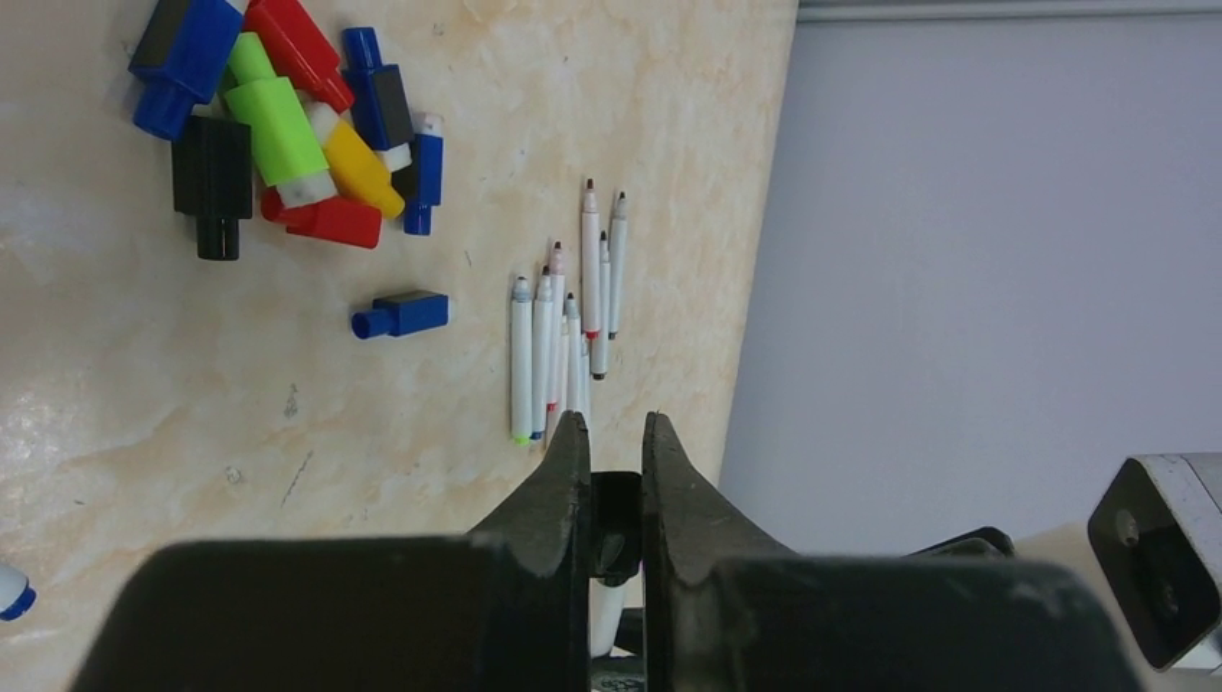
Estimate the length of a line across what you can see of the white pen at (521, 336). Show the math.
Actual size ≈ 8.2 cm
Endpoints: (521, 277), (521, 444)
Apparent size = 444 - 277 = 167 px
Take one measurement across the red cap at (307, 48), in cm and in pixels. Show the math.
Actual size ≈ 1.5 cm
Endpoints: (277, 72), (324, 36)
Apparent size = √((324 - 277)² + (72 - 36)²) = 59 px
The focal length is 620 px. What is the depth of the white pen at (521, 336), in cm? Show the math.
Depth = focal length · actual size / apparent size = 620 · 8.2 / 167 = 30.4 cm
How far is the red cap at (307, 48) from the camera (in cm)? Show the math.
Depth = focal length · actual size / apparent size = 620 · 1.5 / 59 = 15.8 cm
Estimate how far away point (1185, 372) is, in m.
0.61
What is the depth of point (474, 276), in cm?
25.8
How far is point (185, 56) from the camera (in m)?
0.13
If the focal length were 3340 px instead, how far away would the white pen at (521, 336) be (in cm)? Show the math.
Depth = focal length · actual size / apparent size = 3340 · 8.2 / 167 = 164.0 cm
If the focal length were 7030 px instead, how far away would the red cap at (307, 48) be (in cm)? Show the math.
Depth = focal length · actual size / apparent size = 7030 · 1.5 / 59 = 178.7 cm
